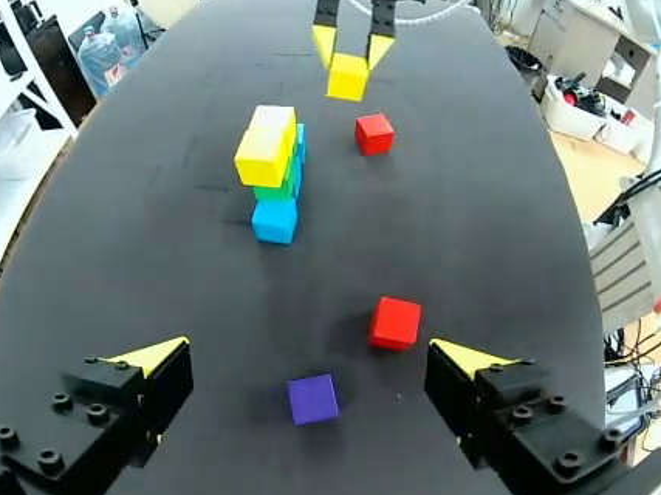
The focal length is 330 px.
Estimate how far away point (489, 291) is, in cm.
25.3
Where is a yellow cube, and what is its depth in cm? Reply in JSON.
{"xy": [349, 70], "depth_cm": 25.1}
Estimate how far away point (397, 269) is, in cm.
26.9
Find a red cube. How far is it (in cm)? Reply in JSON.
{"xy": [397, 317], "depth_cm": 21.8}
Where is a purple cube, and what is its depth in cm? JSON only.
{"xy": [311, 395], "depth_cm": 19.2}
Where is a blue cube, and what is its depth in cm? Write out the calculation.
Pixel: (273, 218)
Opposite edges: (251, 221), (296, 221)
Apparent size = 296 - 251 = 45 px
Physical size: about 3.7 cm
Depth = focal length * physical size / apparent size = 330 * 3.7 / 45 = 27.1 cm
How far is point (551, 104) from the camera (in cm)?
138.2
